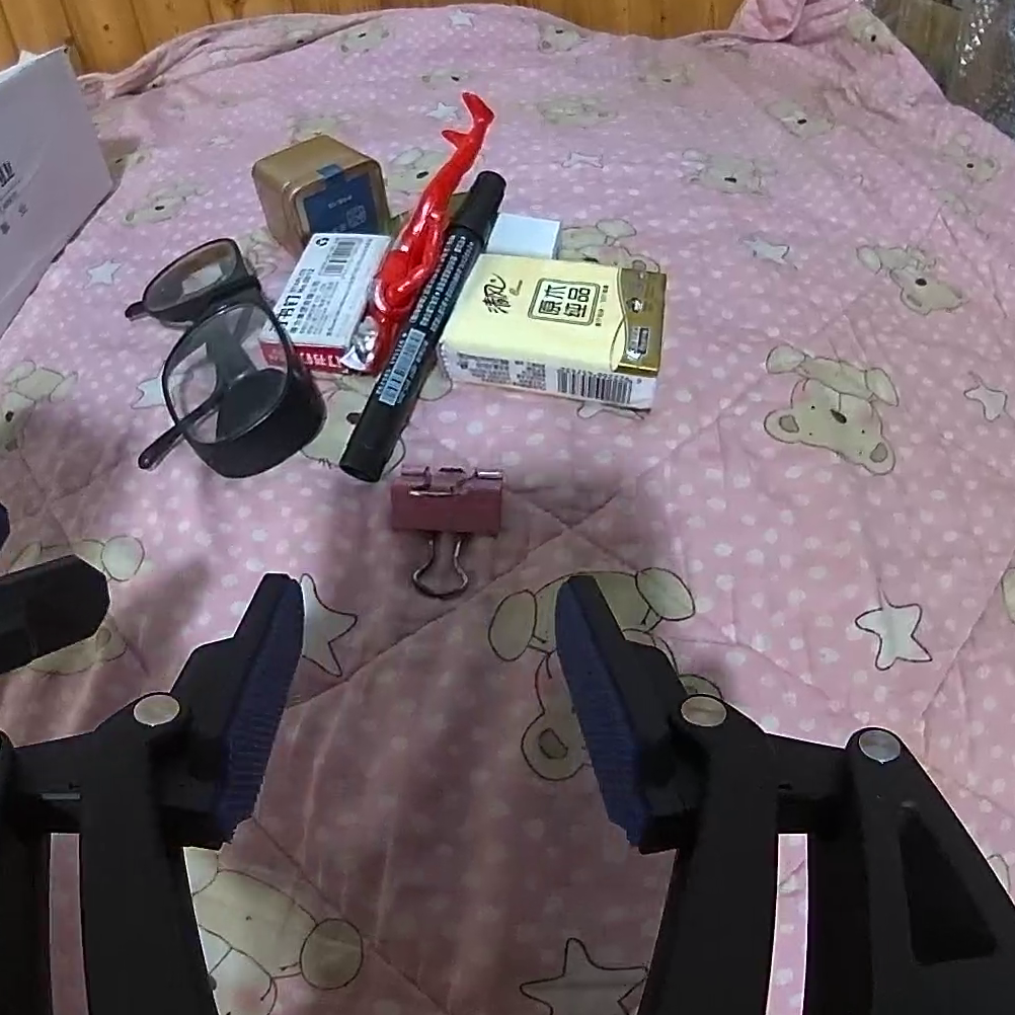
Query: If the robot shifts sideways to the camera's right, does it go away from or toward the pink bed cover located at (929, 485)?
Result: Toward
Query: Reading the photo left to right like a line of English text, do you come to the pink bed cover located at (929, 485) after or before the photo's centre?
Result: After
